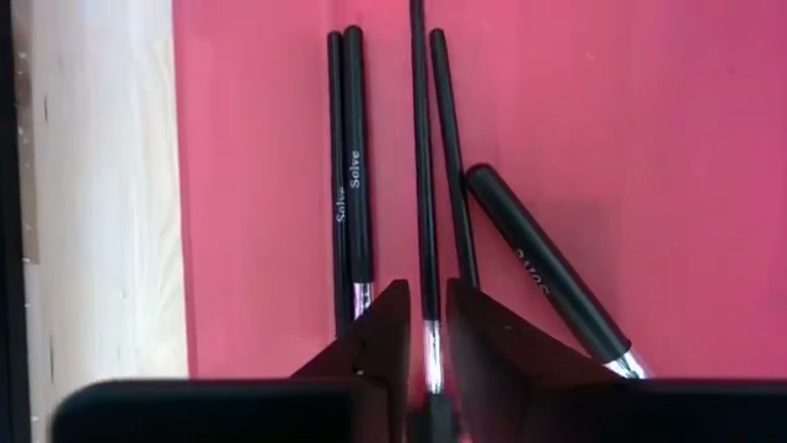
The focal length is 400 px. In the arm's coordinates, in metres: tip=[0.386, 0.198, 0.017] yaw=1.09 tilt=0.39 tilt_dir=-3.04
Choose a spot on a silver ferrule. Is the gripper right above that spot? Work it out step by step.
Silver ferrule: pixel (433, 356)
Where the gripper would land: (442, 281)
Gap right in the picture ≈ -0.002 m
Gap up in the picture ≈ -0.022 m
Picture right, in the arm's axes = (cos(yaw), sin(yaw)) = (cos(1.09), sin(1.09)) = (0.462, 0.887)
Picture up, in the arm's axes = (-sin(yaw), cos(yaw)) = (-0.887, 0.462)
Move = gap right × picture right + gap up × picture up = -0.002 × (0.462, 0.887) + (-0.022) × (-0.887, 0.462) = (0.019, -0.012) m
Target = tip + move = (0.386, 0.198) + (0.019, -0.012) = (0.405, 0.186) m
Length of the move = √(0.019² + (-0.012)²) = 0.022 m
Lined up (within 0.02 m)? 0.022 ≥ 0.02, so no
